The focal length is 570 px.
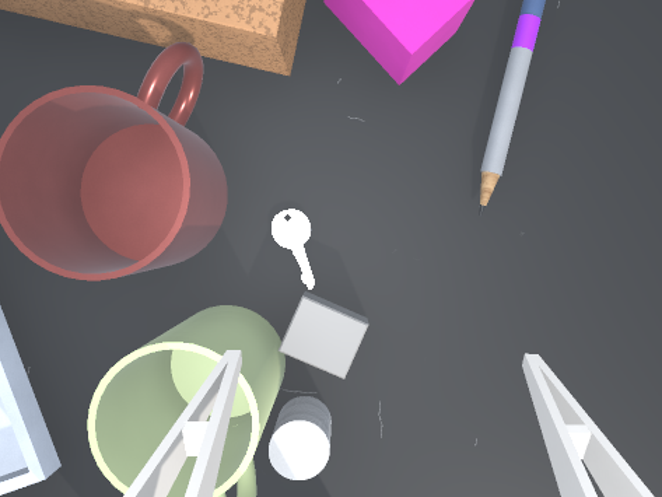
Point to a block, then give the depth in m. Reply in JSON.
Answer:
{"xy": [324, 335], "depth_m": 0.315}

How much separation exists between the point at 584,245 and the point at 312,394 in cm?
18.5

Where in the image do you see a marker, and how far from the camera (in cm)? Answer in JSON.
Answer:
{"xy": [510, 95], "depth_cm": 31.9}

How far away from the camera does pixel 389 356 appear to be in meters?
0.339

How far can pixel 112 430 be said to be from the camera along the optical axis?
0.252m

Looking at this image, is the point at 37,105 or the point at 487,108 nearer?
the point at 37,105

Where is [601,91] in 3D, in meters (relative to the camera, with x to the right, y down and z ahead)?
(0.161, -0.094, 0.329)

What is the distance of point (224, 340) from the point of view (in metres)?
0.256

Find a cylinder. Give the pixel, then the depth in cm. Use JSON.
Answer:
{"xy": [301, 438], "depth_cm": 29.9}

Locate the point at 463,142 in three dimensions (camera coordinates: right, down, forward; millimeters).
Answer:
(79, -63, 332)

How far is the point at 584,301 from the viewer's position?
335 mm

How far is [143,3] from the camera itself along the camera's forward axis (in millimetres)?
264

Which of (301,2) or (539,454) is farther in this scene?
(539,454)

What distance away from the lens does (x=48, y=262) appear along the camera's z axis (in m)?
0.258

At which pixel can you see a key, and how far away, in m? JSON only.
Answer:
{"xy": [294, 238], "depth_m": 0.334}

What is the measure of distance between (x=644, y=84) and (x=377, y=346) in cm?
22.4

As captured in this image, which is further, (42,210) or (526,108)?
(526,108)

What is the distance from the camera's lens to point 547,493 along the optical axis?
1.116 ft

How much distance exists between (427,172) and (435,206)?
2.0cm

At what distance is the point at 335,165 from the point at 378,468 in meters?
0.182

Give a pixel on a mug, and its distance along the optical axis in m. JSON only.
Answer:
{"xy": [170, 385], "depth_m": 0.331}

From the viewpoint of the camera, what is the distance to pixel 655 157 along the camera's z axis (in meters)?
0.330
